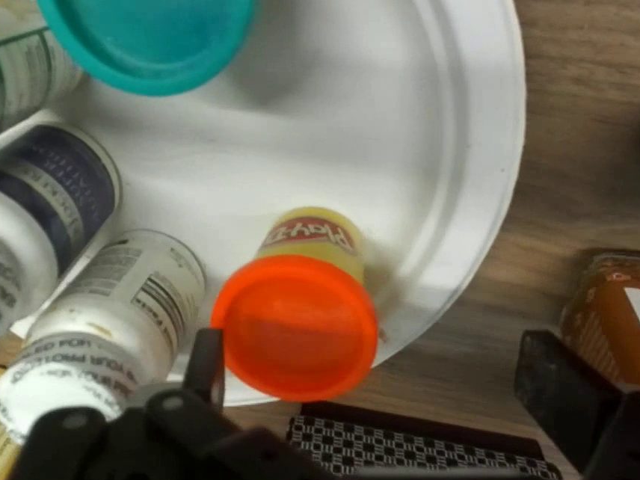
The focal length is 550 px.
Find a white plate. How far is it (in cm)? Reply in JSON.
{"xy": [358, 118], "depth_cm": 18.1}
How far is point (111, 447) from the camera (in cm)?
10.9
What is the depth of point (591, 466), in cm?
8.9
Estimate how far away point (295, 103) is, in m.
0.182
